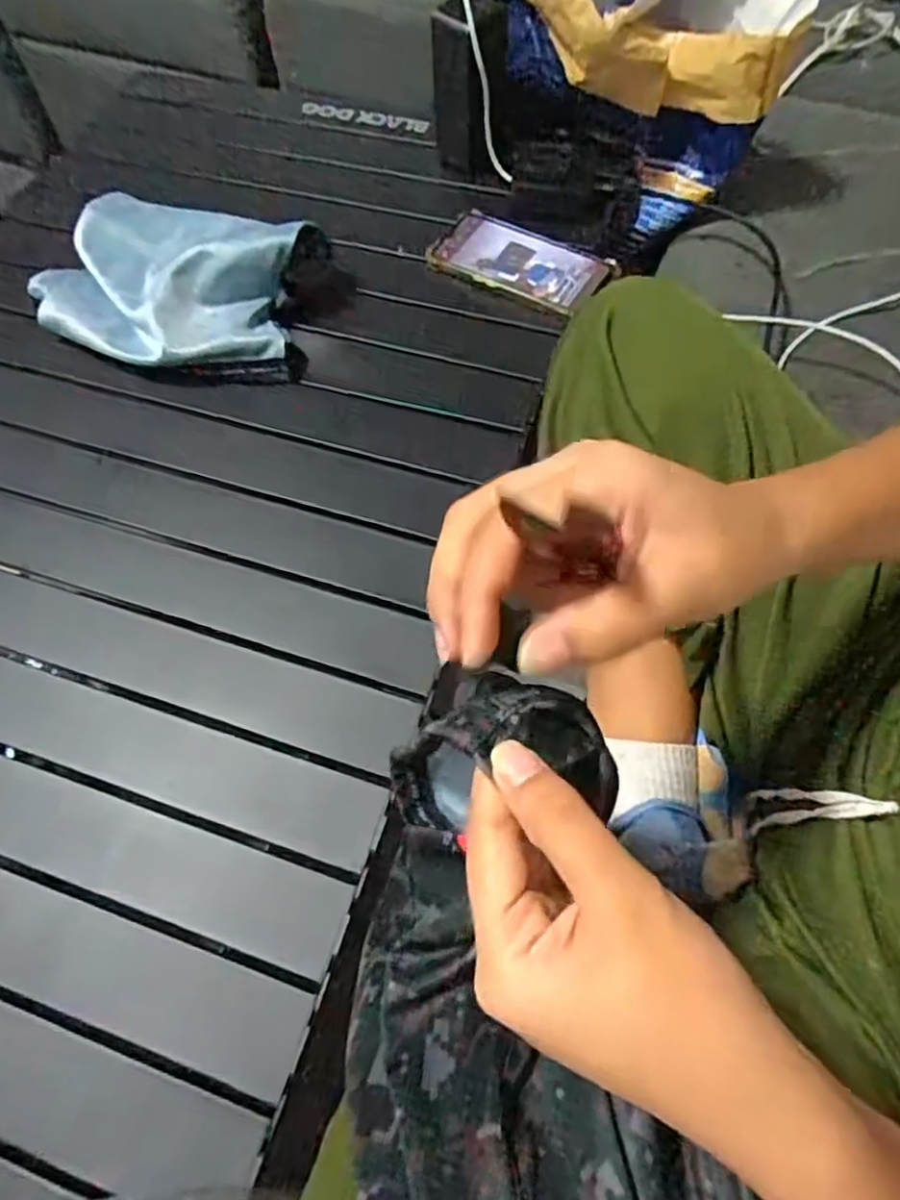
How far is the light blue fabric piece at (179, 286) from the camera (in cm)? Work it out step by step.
Opposite edges: (27, 288), (288, 329)
Actual size across the view ≈ 22.9 cm
Size in pixels = √((288 - 27)² + (329 - 288)²) = 264 px
Focal length ≈ 690 px
Depth = focal length · actual size / size in pixels = 690 · 22.9 / 264 = 59.9 cm
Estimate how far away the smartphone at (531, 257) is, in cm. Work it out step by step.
Opposite edges: (442, 236), (597, 291)
Actual size across the view ≈ 15.1 cm
Size in pixels = √((597 - 442)² + (291 - 236)²) = 164 px
Depth = focal length · actual size / size in pixels = 690 · 15.1 / 164 = 63.5 cm
